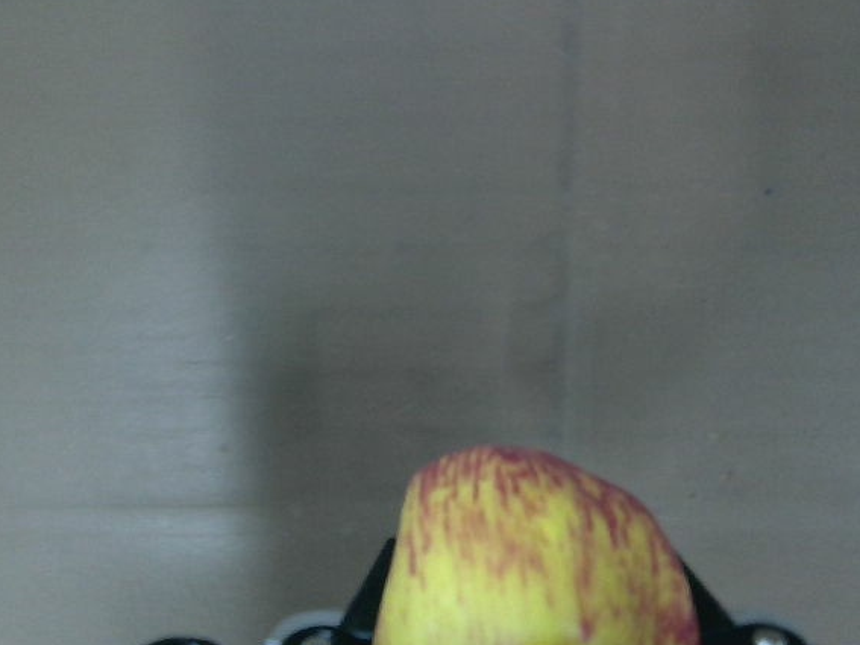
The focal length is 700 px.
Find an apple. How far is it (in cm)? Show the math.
Pixel: (537, 595)
Edges: (387, 578), (684, 578)
Apparent span = 684 - 387 = 297 px
Physical span ≈ 5.1 cm
Depth = focal length · physical span / apparent span = 700 · 5.1 / 297 = 12.0 cm
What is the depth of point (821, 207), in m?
0.191
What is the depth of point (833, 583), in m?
0.207
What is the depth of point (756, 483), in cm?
20.2
